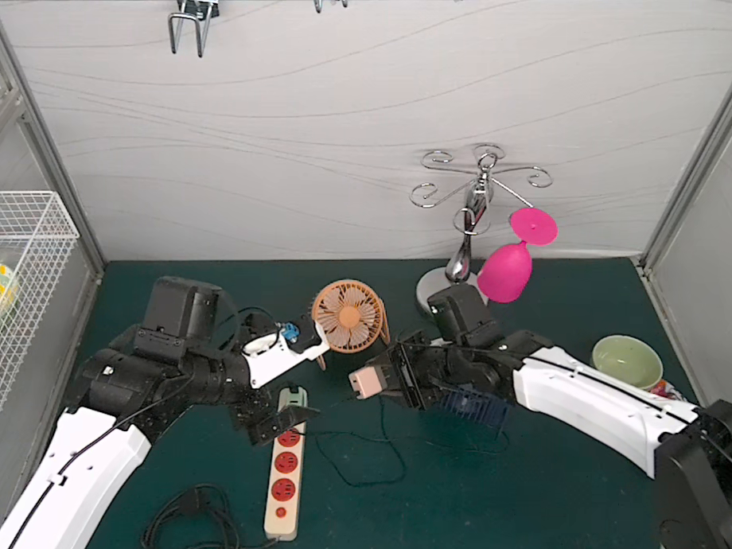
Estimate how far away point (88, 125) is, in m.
1.01
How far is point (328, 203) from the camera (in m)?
1.13
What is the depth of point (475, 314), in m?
0.71
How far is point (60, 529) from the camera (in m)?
0.42
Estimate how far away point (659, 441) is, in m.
0.50
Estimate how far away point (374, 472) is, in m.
0.95
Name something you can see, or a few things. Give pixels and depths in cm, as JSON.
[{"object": "pink plastic wine glass", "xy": [505, 273], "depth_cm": 99.9}, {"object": "black power strip cord", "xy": [210, 543], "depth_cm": 84.0}]
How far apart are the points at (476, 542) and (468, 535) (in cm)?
1.6
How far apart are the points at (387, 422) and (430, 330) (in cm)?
22.4
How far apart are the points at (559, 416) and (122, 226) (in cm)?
94.4
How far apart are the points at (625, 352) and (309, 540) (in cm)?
63.9
